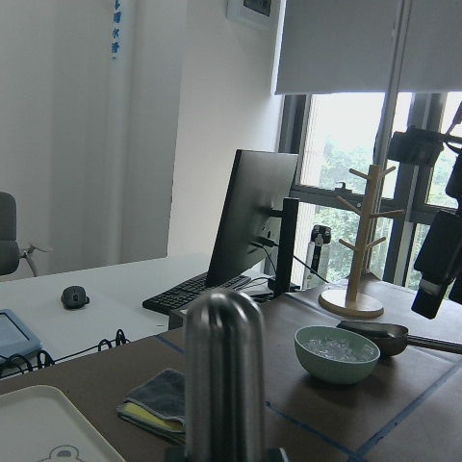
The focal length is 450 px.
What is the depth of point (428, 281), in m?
0.401
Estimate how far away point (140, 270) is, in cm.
152.7
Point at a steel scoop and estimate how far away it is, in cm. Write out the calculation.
Location: (391, 337)
Opposite edges: (401, 351), (403, 326)
Span in the image = √((403 − 401)² + (351 − 326)²) = 25 px
Actual span ≈ 4.8 cm
Distance from the camera = focal length × actual span ÷ span in the image = 450 × 4.8 ÷ 25 = 86.4 cm
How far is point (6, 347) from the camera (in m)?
0.869
